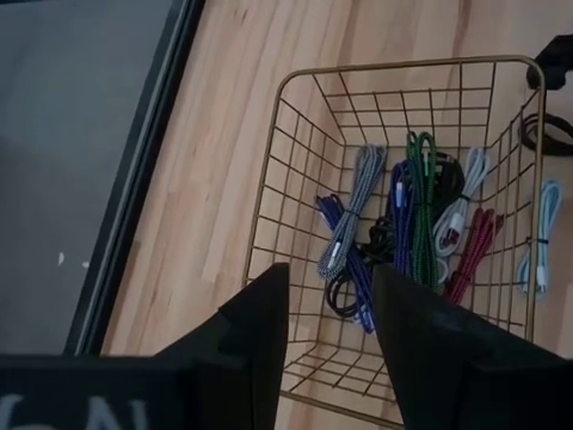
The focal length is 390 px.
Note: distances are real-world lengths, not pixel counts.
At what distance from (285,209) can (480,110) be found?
0.244m

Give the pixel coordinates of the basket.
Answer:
[299,143]

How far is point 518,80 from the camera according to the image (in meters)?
0.397

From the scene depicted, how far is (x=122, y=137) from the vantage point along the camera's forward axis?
184.3 cm

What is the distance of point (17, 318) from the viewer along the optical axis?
6.190 ft

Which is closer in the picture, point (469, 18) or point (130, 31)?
point (469, 18)

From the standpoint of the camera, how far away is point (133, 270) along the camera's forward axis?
0.552m

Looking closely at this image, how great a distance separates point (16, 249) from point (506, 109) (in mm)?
2281

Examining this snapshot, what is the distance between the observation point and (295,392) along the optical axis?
41.9 centimetres

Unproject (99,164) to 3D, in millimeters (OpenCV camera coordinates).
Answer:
(-889, -242, 1872)

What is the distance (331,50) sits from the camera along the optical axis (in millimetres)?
501

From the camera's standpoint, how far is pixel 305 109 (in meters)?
0.497

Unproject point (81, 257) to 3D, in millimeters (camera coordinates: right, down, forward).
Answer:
(-934, 194, 1790)

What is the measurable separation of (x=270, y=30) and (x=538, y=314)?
48.2cm

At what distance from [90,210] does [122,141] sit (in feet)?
1.170

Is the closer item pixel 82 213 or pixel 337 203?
pixel 337 203

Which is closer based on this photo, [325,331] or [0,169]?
[325,331]

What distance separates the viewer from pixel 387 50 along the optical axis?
46.7 centimetres
